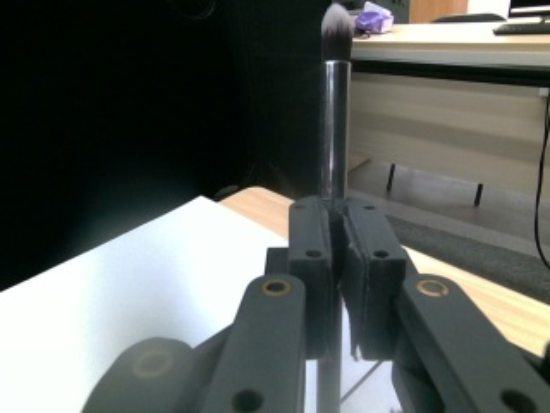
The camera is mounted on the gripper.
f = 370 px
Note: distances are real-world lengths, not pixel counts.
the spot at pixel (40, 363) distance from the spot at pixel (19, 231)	0.726 meters
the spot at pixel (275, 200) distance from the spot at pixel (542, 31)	1.139 meters
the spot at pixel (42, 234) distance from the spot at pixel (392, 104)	1.273 meters
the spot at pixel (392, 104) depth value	1.478 meters
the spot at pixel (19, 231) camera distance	0.942 meters
